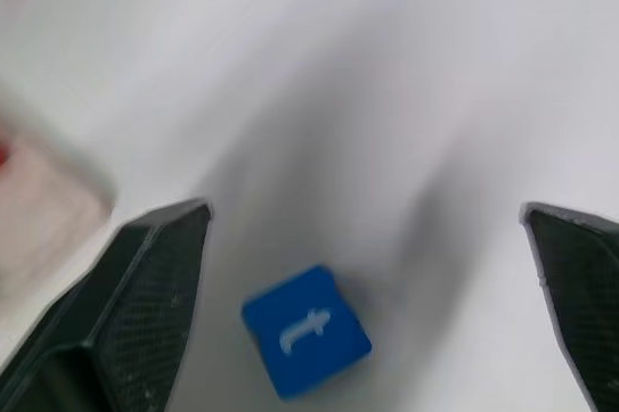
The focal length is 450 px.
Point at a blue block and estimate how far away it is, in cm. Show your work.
Location: (309, 336)
Edges: (280, 285), (329, 376)
Apparent span = √((329 - 280)² + (376 - 285)²) = 103 px
True span ≈ 2.9 cm
Distance from the camera = focal length × true span / apparent span = 450 × 2.9 / 103 = 12.7 cm
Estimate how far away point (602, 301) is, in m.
0.073
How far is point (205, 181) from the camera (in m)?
0.163
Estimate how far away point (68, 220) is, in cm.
15.3
